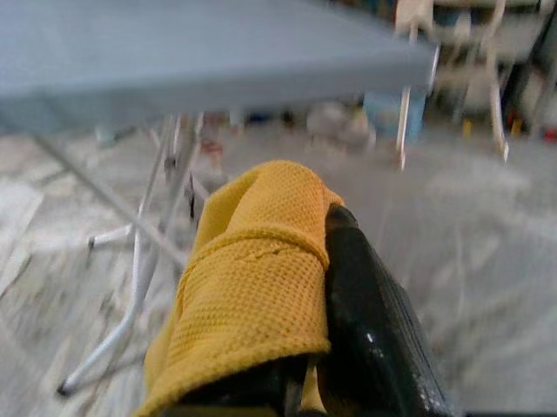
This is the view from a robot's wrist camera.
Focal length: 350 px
1. How far does the surface at <128, 342> lie from the point of view of this shot in cm? Round it. Answer in JSON.
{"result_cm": 95}
2. Relative to the camera, is the surface at <291, 233> farther off than the surface at <519, 393>? Answer in JSON.
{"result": false}
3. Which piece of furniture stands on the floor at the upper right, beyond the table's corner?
A white chair
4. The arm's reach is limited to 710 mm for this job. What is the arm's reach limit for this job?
710 mm
5. In this image, which is closer: the surface at <76, 388> or the surface at <302, 62>? Answer in JSON.
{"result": "surface at <302, 62>"}
6. Given the yellow cloth at <247, 279> and the surface at <72, 320>, return the one closer to the camera. Answer in JSON.
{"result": "yellow cloth at <247, 279>"}
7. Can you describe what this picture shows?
A black gripper holds a yellow cloth near the edge of a grey-topped table, with a pale floor, a white chair and blurry clutter in the background.
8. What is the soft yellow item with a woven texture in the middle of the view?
It is a yellow cloth.
